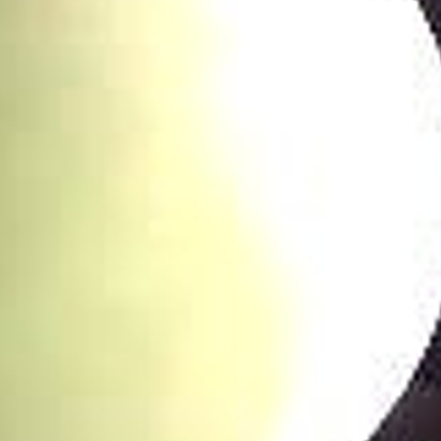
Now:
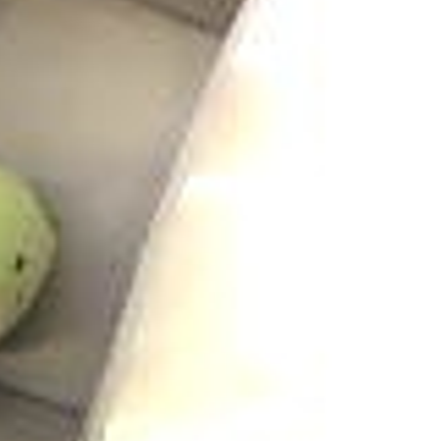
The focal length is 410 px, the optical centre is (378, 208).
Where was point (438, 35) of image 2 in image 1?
out of view
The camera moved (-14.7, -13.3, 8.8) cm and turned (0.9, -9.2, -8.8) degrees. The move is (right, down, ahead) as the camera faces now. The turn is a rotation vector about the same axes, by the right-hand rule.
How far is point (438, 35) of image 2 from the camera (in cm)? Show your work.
Same point in image 1: out of view, so can't triangulate
Estimated depth ≈ 43.4 cm
